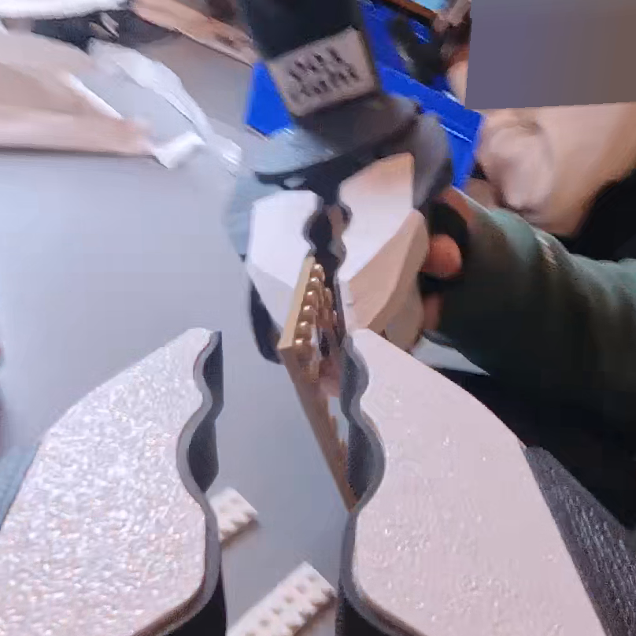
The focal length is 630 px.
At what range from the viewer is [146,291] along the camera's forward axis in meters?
0.39

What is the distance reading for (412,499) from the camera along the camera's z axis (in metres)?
0.08

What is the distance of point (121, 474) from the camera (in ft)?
0.28

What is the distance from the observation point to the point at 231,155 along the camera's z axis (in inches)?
23.09

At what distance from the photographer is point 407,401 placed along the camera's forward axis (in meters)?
0.10

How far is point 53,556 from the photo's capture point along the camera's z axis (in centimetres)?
7.2

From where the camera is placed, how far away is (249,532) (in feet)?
0.89

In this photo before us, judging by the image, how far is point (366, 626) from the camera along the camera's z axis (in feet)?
0.22

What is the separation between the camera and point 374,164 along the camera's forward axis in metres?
0.25
